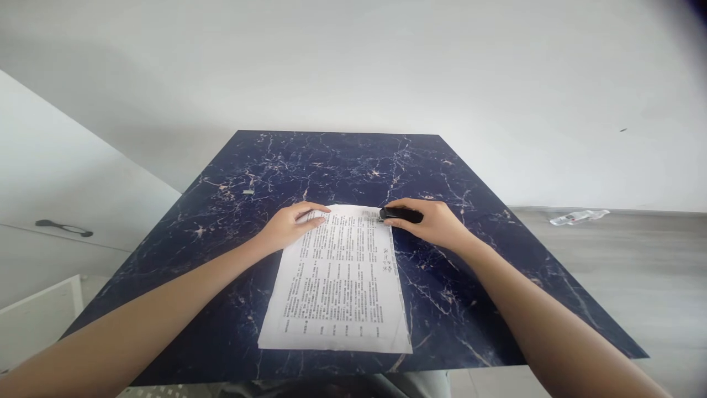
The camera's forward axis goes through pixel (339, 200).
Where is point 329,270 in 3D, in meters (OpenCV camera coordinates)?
(-0.017, 0.166, 0.304)

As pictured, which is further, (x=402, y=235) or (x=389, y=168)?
(x=389, y=168)

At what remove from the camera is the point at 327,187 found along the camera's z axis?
0.45 m

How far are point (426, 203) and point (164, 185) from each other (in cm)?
112.5

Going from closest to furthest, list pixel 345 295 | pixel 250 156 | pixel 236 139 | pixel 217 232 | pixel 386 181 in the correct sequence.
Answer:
1. pixel 345 295
2. pixel 217 232
3. pixel 386 181
4. pixel 250 156
5. pixel 236 139

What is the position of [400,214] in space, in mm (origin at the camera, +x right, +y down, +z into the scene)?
(115, 36, 324)

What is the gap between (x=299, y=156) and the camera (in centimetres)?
54.7

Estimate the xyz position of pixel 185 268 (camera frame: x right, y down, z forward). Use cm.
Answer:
(-27.6, 16.2, 30.6)

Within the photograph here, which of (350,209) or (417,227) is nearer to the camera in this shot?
(417,227)

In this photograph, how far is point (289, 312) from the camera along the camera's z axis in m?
0.26

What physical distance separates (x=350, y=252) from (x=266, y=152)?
19.14 inches

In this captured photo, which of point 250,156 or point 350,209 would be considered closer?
point 350,209

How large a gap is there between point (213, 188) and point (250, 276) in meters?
0.31

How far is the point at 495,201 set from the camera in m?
0.44

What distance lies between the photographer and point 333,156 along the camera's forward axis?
1.831 feet

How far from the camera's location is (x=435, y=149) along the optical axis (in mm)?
614

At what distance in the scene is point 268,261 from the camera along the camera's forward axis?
30.9 centimetres

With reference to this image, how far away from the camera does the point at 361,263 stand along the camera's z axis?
12.41 inches

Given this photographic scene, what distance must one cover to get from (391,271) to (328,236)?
0.14m

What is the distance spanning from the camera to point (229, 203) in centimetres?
40.6

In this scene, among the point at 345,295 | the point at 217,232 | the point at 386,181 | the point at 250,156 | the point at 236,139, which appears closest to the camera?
the point at 345,295

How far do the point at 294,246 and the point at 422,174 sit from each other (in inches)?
17.28

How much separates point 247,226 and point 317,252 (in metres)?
0.17
